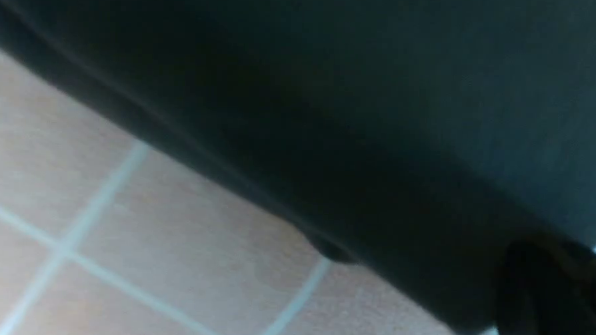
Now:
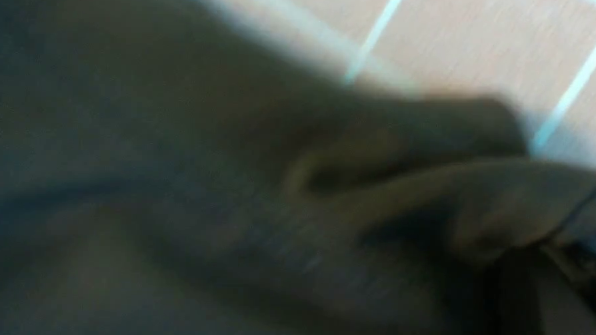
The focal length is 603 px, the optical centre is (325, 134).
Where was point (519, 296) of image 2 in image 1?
on the gripper
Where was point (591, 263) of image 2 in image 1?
on the gripper
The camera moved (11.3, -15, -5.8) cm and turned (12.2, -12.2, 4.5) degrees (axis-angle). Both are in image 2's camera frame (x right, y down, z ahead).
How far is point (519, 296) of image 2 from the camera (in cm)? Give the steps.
In image 1: it moves with the camera, so can't triangulate
Depth ~ 9.3 cm
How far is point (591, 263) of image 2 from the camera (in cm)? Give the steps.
In image 1: it moves with the camera, so can't triangulate
Depth ~ 10.1 cm
